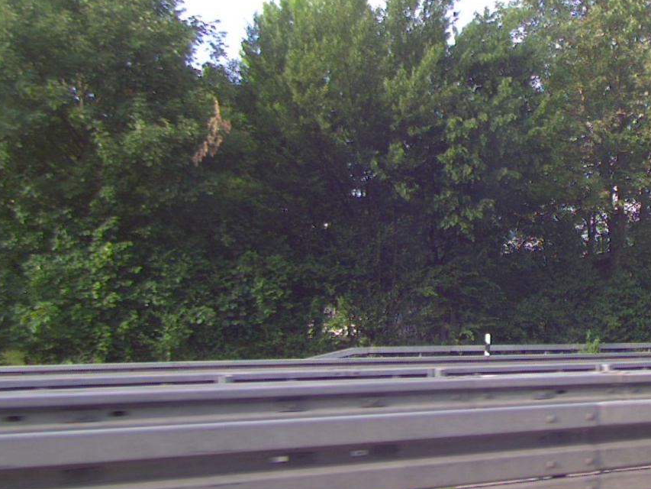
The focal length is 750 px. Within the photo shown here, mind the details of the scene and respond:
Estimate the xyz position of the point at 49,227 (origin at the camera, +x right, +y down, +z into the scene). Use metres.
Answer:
(-6.28, -0.33, 18.85)

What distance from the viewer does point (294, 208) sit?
20.3 meters

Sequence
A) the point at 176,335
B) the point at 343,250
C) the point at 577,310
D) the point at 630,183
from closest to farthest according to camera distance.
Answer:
the point at 176,335, the point at 343,250, the point at 630,183, the point at 577,310

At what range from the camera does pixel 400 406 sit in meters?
3.23

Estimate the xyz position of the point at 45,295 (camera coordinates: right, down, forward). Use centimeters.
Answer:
(-611, 113, 1799)

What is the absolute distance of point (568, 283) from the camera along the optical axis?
23416 mm

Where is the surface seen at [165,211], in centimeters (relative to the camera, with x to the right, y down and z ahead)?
(-390, -76, 1984)

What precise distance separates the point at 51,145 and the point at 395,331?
31.7ft

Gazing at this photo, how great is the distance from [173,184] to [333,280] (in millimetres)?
4971

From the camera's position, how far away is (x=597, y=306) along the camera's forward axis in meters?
23.3

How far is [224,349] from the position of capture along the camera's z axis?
19.8 m

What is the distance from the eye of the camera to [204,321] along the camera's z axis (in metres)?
19.6

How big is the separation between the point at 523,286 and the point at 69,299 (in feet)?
43.9

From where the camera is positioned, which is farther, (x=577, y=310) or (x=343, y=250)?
(x=577, y=310)

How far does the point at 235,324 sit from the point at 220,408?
1687 cm

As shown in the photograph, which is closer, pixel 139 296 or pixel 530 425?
pixel 530 425

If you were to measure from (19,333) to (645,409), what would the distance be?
16945mm

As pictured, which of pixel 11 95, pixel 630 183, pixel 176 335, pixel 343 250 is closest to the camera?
pixel 11 95

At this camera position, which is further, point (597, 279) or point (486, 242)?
point (597, 279)

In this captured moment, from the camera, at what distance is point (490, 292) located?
22653mm

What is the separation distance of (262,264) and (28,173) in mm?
5861

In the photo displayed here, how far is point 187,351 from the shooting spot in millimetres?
19001

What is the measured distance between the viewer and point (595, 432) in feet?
11.1
